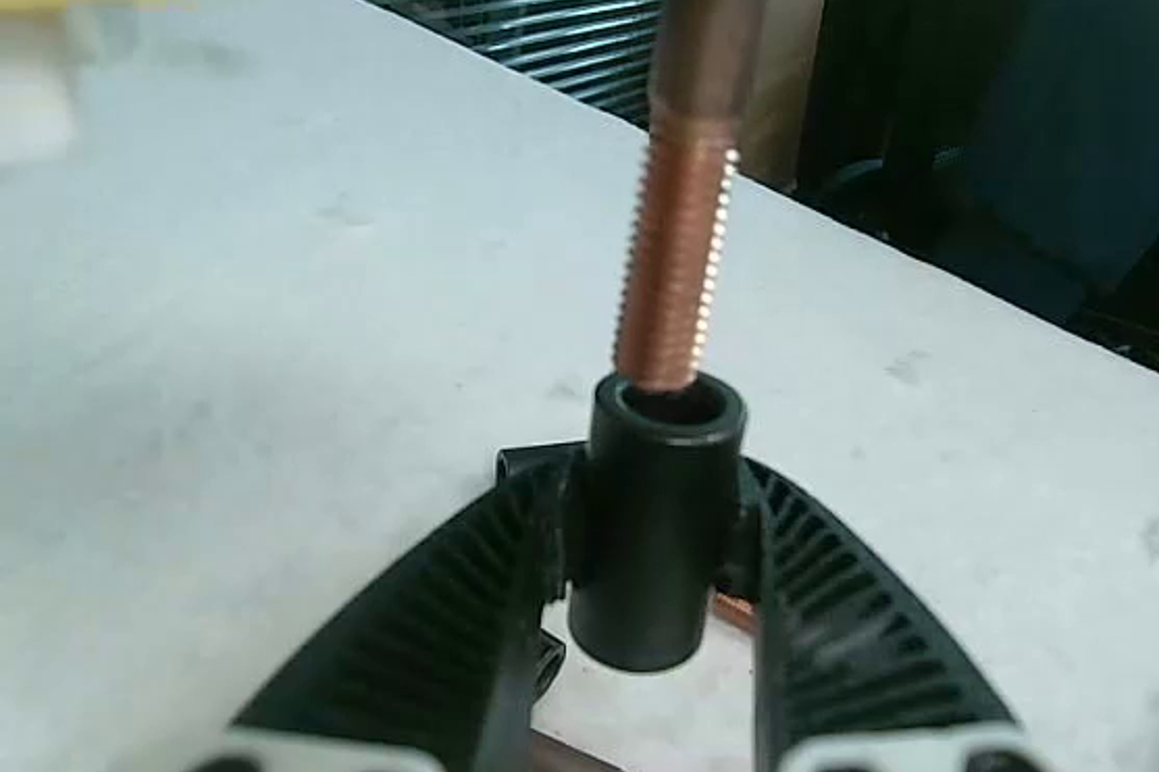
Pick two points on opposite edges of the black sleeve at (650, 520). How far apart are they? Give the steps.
True span ≈ 2.2 cm
Edges: (568, 506), (734, 536)
Span in pixels = sqrt((734 - 568)^2 + (536 - 506)^2) = 169 px
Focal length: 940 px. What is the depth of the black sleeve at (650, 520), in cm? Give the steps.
Depth = focal length * true span / span in pixels = 940 * 2.2 / 169 = 12.2 cm
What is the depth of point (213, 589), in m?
0.245
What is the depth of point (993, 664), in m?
0.269
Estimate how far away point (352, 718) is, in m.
0.084
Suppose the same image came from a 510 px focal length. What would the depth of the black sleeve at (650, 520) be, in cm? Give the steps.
Depth = focal length * true span / span in pixels = 510 * 2.2 / 169 = 6.6 cm
